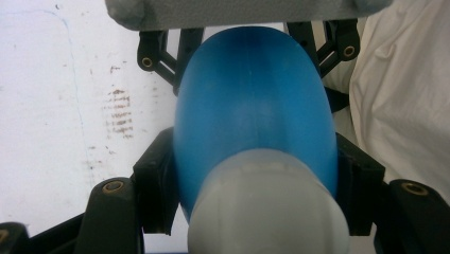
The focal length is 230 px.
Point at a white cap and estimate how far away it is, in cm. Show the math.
Position in the image: (267, 211)
Opposite edges: (196, 201), (334, 201)
Apparent size = 334 - 196 = 138 px
Actual size ≈ 3.4 cm
Distance from the camera = focal length × actual size / apparent size = 230 × 3.4 / 138 = 5.7 cm
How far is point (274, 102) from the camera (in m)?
0.072
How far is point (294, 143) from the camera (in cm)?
7.1
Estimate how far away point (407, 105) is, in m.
0.354
